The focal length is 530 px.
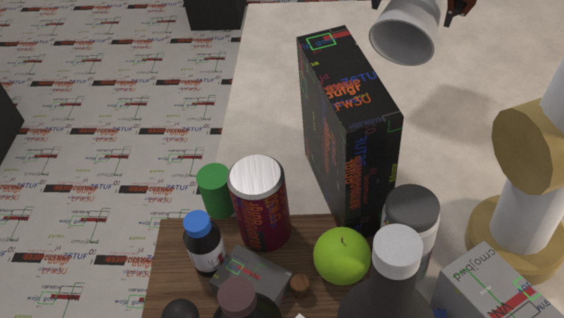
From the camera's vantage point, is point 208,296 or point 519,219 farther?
point 208,296

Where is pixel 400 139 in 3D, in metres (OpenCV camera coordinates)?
(0.122, -0.020, 0.546)

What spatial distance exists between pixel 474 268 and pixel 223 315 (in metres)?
0.26

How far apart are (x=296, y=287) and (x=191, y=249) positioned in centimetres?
12.9

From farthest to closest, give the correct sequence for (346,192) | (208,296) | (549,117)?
(208,296) > (346,192) > (549,117)

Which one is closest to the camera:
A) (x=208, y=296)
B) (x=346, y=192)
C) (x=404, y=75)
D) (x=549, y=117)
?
(x=549, y=117)

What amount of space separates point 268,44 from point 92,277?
94.7cm

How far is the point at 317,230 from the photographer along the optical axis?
2.260 feet

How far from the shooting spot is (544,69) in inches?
33.43

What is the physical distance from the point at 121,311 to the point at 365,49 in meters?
0.99

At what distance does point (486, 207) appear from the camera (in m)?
0.65

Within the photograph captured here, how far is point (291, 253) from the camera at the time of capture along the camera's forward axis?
0.67 metres

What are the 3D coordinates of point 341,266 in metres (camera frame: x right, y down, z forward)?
(0.067, 0.120, 0.594)

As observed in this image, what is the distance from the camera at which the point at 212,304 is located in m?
0.63

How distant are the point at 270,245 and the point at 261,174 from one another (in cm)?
10.7

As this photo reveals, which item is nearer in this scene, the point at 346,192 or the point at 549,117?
the point at 549,117

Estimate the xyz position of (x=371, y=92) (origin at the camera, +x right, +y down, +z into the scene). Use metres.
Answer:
(0.092, -0.068, 0.545)

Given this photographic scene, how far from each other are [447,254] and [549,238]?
0.12m

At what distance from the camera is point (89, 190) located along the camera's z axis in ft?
5.70

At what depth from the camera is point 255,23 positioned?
995 mm

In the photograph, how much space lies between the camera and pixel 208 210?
2.320 feet

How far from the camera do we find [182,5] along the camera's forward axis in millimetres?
2392
